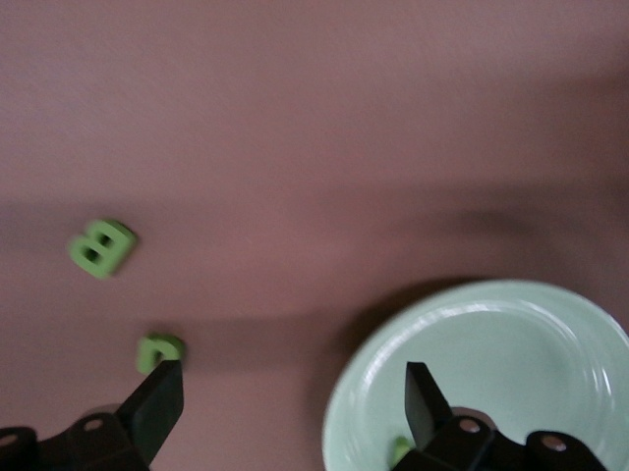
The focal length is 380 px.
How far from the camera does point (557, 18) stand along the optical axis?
0.202m

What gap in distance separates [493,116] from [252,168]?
13.8 cm

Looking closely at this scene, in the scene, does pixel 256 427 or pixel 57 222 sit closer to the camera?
pixel 57 222

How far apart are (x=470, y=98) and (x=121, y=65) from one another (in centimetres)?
18.7

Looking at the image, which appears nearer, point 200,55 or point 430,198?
point 200,55

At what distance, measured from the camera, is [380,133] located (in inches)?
8.31

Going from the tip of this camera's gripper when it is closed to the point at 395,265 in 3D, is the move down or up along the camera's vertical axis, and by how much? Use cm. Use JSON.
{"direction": "up", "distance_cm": 4.7}

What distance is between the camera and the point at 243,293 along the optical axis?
0.229 m

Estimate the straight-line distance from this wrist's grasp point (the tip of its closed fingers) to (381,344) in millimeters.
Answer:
71

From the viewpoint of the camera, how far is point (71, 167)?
20.7 centimetres

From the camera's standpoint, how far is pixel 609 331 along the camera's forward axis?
0.719 feet

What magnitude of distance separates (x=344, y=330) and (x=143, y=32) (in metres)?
0.199

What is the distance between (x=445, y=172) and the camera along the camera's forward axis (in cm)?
21.8

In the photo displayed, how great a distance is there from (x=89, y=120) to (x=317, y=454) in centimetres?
25.0

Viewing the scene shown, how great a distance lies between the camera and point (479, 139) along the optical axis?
8.44 inches

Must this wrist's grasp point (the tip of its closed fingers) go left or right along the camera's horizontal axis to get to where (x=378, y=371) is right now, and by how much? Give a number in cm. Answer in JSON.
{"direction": "right", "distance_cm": 4.9}

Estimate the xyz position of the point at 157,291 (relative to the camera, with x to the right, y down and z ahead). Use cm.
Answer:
(-9.5, 3.1, 22.6)

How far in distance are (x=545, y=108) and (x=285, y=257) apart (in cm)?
17.0

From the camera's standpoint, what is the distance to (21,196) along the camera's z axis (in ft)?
0.685

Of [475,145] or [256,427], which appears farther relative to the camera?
[256,427]

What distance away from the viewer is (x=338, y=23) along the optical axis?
19.7 centimetres

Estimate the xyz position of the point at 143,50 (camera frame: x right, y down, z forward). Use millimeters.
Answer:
(-90, -98, 195)

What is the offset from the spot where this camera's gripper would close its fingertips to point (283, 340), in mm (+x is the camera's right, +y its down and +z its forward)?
(-11, 1, 73)

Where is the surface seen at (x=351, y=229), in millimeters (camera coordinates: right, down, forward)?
(20, -6, 223)

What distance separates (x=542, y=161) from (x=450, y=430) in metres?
0.178
